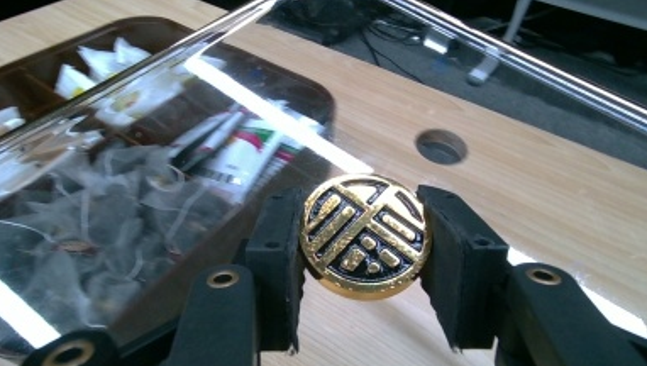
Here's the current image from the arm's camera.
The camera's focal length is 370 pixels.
**Question:** how far apart the surface at 544,255 and the grey bags @ 97,214
In mm, please. Tell me briefly.
**Answer:** approx 311 mm

**Question:** how far apart the surface at 285,73 and the surface at 536,26
In mm, please. Tell me briefly.
**Answer:** approx 1994 mm

**Question:** how far apart the surface at 270,338 and the surface at 121,195
In mm, please. Tell me briefly.
**Answer:** approx 192 mm

**Question:** how far apart the surface at 61,178 and the surface at 146,7
In mm, please. Tell me briefly.
**Answer:** approx 375 mm

**Question:** distance camera the grey bags @ 97,214
In mm, please. Answer in a sentence.
**Answer:** Its depth is about 219 mm.

**Question:** Distance of the surface at 146,7 from the lens? In mm, please. Answer in a sentence.
**Answer:** The depth is 516 mm.

**Question:** How much distance separates the camera from the surface at 536,26? In mm, please. Tell me briefly.
**Answer:** Close to 1828 mm.

**Question:** Given the surface at 270,338 and the surface at 121,195, return the one closer to the camera. Answer in a sentence.
**Answer:** The surface at 270,338 is closer.

